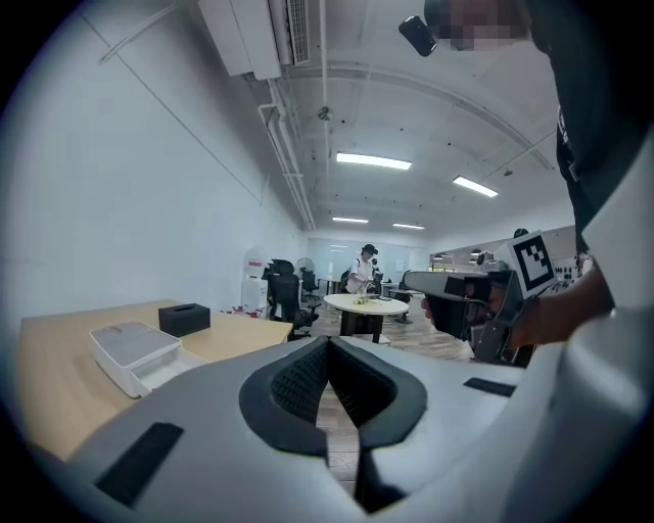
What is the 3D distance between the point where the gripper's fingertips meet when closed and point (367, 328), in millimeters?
2050

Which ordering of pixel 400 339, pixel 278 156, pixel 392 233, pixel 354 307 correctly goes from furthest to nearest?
pixel 392 233
pixel 400 339
pixel 278 156
pixel 354 307

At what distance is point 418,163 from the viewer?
289.5 cm

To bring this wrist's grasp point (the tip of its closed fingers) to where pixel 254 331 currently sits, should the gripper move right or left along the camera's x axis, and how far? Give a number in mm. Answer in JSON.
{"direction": "left", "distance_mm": 362}

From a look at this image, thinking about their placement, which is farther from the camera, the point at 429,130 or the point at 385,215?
the point at 385,215

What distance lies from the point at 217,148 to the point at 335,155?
257.9 centimetres

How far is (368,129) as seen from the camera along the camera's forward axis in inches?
87.94

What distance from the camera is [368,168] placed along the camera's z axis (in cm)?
338.7

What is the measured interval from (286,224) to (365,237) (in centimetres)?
270.5

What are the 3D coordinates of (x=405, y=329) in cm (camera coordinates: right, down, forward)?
(152.3, 138.3, 273.0)

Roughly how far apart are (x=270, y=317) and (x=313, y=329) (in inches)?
38.39

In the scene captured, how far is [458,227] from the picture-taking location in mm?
4198

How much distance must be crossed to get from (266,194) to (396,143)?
270.5cm

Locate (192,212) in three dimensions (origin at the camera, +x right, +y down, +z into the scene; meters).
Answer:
(-1.204, -0.418, 1.078)

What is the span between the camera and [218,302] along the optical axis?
1.521 metres

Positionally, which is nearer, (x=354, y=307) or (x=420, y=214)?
(x=354, y=307)

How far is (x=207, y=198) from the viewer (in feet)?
4.062

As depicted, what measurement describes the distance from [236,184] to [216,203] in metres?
0.460

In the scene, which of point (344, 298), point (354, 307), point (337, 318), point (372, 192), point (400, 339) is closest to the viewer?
point (354, 307)

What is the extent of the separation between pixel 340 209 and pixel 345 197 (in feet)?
1.600

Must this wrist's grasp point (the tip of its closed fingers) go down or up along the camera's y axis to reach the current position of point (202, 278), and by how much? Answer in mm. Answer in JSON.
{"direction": "down", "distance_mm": 130}

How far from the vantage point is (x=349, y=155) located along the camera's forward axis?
2.033 meters

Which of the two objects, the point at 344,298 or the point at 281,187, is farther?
the point at 281,187

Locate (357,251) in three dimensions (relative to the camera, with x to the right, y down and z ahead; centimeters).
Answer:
(99.5, -28.3, 527.2)

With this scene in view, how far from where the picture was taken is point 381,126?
83.41 inches

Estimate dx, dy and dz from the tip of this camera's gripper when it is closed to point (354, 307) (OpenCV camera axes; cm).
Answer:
(23.2, 39.7, 128.6)

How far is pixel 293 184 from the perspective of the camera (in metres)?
2.797
